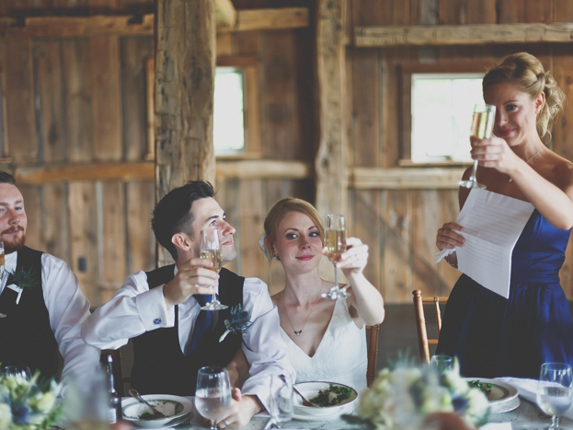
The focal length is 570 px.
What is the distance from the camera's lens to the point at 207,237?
1.65 m

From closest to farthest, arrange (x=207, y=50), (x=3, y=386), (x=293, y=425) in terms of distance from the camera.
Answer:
(x=3, y=386), (x=293, y=425), (x=207, y=50)

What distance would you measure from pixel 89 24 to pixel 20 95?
0.93 m

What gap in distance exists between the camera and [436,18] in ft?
16.8

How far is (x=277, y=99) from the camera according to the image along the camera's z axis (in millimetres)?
5167

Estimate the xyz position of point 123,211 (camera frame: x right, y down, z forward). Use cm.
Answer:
(-150, -3, 526)

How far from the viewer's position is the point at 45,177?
5200mm

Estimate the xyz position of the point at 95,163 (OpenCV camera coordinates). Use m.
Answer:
(-1.75, -0.47, 5.22)

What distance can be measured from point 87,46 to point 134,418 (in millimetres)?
4471

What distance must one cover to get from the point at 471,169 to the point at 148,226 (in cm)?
363

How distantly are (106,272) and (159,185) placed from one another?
266cm

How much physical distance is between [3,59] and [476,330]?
486 centimetres

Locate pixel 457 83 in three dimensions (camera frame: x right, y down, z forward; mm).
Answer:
(1542, -1187, 5222)

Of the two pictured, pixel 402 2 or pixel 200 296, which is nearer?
pixel 200 296

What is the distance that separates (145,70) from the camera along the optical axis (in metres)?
5.14

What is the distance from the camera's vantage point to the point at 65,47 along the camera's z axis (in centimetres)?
517

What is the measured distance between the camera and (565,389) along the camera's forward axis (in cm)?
126

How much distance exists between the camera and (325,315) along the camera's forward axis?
7.03 ft

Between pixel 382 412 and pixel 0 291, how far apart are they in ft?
5.30

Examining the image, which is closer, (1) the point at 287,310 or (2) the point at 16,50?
(1) the point at 287,310

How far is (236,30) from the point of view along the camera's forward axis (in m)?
5.09

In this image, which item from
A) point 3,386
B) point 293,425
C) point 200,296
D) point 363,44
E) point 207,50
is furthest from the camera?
point 363,44

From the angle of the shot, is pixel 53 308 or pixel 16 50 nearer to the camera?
pixel 53 308
